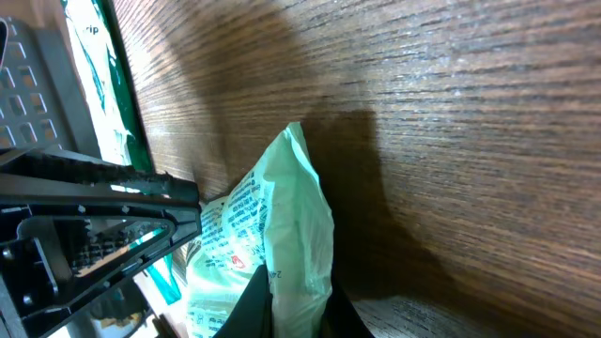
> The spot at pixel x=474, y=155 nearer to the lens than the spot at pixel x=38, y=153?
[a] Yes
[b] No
a
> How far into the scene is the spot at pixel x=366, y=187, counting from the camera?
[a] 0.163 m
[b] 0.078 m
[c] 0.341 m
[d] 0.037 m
b
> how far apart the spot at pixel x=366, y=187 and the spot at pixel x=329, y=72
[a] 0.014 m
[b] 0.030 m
b
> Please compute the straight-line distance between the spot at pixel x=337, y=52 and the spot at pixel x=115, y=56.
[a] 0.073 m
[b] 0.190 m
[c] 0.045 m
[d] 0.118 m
b
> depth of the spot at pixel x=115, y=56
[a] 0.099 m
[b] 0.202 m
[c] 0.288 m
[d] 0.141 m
b
